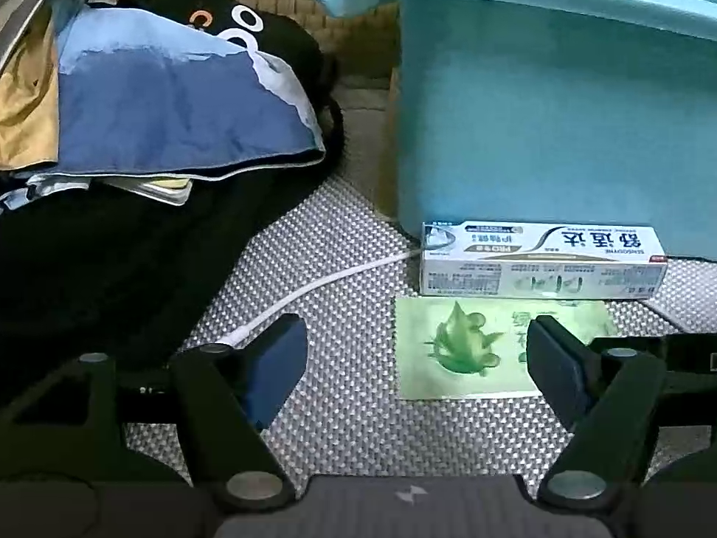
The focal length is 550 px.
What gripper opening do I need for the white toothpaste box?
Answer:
36 mm.
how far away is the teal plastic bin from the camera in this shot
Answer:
211 mm.
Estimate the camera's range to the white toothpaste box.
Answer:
251 mm.
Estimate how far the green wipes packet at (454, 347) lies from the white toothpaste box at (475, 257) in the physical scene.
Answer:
42 mm.
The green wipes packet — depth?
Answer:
237 mm.
